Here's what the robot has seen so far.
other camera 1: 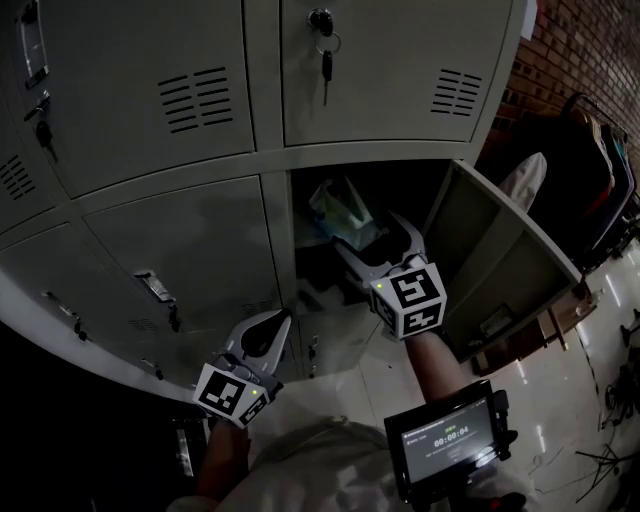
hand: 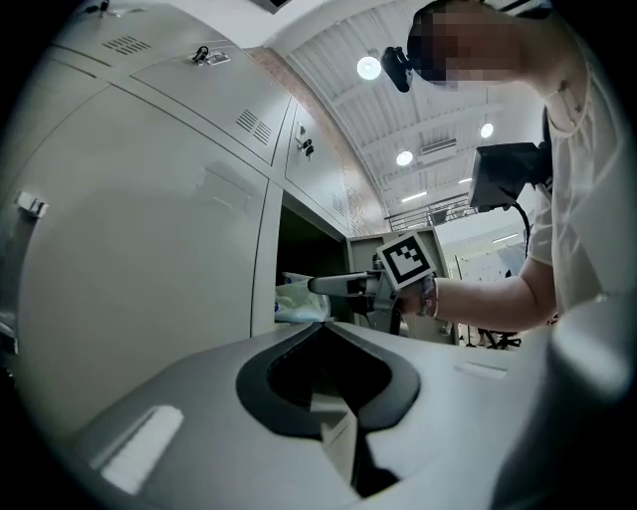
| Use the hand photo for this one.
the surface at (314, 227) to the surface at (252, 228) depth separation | 0.175 meters |
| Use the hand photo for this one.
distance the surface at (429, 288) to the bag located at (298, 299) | 0.227 meters |
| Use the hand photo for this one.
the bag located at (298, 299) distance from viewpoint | 0.286 meters |
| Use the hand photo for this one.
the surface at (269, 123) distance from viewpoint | 0.242 meters |
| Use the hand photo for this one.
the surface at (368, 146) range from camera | 3.726 meters |
